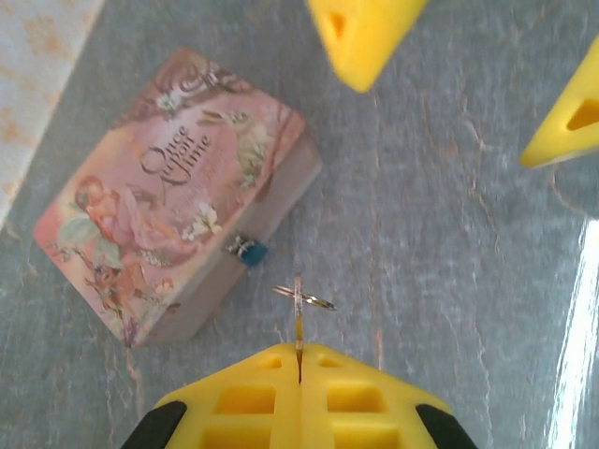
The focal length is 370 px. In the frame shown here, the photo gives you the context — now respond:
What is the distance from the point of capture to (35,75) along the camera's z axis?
0.518 metres

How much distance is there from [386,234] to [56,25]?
0.556 meters

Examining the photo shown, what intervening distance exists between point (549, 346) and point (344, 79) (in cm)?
30.7

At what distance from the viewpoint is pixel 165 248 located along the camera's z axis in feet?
1.036

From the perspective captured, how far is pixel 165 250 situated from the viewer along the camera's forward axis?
315 millimetres

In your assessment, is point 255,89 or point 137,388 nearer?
point 255,89

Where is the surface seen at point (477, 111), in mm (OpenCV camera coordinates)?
(178, -111, 356)

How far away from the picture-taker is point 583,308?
0.293 metres

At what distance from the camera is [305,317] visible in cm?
35.3

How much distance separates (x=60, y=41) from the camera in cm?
53.9

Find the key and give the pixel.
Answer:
[299,313]

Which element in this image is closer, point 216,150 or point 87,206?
point 216,150

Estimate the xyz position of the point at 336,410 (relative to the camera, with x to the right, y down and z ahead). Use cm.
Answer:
(0.8, 3.7, 7.3)

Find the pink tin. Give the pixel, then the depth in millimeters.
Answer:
(169, 186), 331 millimeters

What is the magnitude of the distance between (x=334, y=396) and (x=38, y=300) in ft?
1.632

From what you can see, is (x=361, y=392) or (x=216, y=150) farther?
(x=216, y=150)

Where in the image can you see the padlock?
(251, 250)

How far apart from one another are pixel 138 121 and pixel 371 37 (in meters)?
0.324

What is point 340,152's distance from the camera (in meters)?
0.386

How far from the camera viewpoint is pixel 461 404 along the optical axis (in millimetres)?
299
